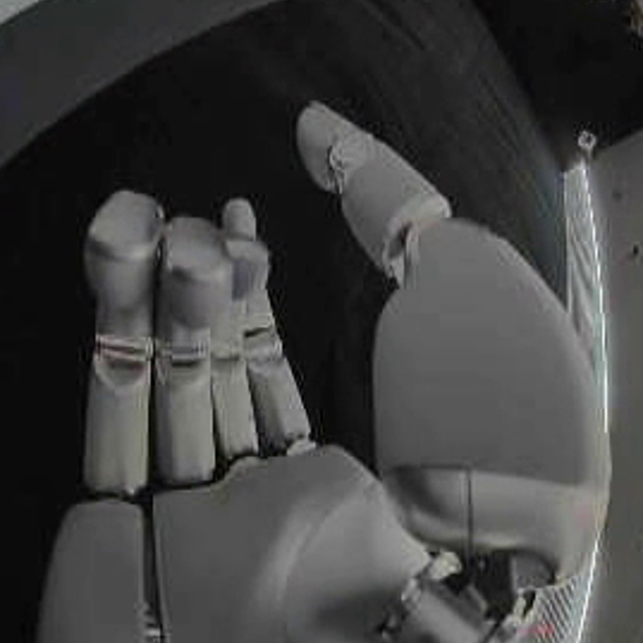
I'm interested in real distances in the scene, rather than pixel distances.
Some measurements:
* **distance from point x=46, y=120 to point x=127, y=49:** 9.1 cm
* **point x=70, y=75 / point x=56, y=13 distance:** 6.2 cm
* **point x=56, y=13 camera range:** 12.5 cm
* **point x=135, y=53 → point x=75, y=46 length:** 8.0 cm
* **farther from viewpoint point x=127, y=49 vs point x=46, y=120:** point x=127, y=49
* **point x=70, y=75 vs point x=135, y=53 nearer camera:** point x=70, y=75
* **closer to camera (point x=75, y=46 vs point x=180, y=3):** point x=75, y=46
